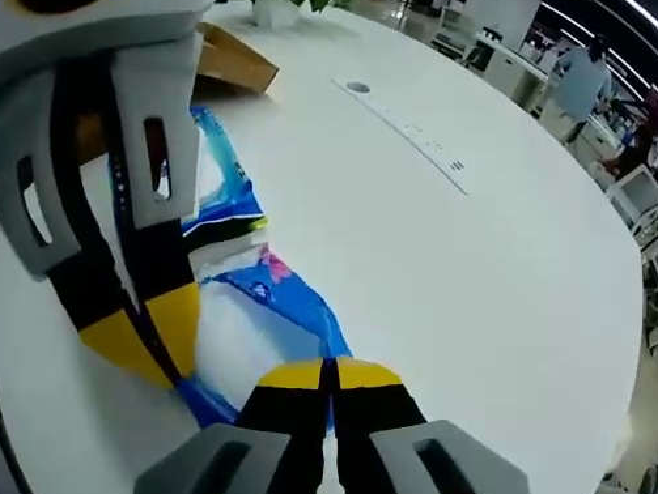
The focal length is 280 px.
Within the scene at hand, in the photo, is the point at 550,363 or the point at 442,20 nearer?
the point at 550,363

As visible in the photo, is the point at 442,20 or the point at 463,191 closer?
the point at 463,191

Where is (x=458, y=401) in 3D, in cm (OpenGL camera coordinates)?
(9.8, -11.9, -16.9)

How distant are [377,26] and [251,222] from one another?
1.055 metres

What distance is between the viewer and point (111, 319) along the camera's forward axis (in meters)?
0.070

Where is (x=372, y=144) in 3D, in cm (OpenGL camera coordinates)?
(5.2, 12.3, -31.2)

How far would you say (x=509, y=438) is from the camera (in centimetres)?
15.2

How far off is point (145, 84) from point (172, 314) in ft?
0.258

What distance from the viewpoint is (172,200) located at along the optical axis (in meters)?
0.079

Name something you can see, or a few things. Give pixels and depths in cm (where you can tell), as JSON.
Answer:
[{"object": "blue packet", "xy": [276, 288]}, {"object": "white table", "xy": [472, 268], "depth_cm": 23.9}, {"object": "brown cardboard box", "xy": [234, 59], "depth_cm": 25.1}]

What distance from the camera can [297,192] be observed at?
0.250 metres

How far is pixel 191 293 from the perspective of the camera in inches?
3.55

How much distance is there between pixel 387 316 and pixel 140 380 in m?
0.186

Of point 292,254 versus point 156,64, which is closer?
point 156,64

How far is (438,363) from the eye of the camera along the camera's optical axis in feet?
0.605

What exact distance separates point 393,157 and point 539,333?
0.847ft

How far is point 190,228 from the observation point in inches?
6.22

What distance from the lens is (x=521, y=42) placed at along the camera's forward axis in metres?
2.922
